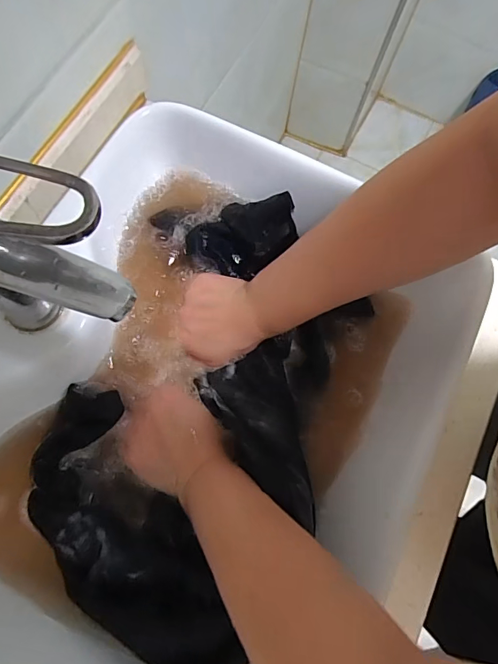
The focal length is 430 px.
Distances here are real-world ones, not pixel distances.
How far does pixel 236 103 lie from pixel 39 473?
4.296ft

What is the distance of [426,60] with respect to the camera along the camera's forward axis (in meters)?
1.439

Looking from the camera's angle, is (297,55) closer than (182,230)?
No

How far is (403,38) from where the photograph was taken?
54.88 inches

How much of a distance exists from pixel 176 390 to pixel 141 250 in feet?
0.467

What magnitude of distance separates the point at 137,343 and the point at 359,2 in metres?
1.187

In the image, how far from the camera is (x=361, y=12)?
114.8cm

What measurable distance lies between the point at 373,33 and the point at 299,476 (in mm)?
1310

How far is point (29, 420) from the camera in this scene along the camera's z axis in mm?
364

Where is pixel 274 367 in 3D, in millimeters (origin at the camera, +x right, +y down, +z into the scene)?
(23, 33, 391)

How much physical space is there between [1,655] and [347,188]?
0.468 metres

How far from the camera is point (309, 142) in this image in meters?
1.536

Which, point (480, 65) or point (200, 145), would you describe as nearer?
point (200, 145)

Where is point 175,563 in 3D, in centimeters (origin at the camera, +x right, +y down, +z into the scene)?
(-5.6, 17.6, 31.8)

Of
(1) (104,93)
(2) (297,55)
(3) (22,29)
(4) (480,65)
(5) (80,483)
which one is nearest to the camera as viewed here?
(5) (80,483)

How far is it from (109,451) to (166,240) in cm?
20.5

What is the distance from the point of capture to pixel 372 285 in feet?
1.081

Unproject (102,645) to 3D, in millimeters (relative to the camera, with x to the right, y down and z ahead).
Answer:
(-116, 248, 327)

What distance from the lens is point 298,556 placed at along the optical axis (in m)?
0.265

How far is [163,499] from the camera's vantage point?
0.353m

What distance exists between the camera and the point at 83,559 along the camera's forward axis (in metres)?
0.325

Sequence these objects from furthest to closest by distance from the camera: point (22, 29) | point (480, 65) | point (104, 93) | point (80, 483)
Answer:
1. point (480, 65)
2. point (104, 93)
3. point (22, 29)
4. point (80, 483)

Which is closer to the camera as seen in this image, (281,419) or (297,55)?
(281,419)
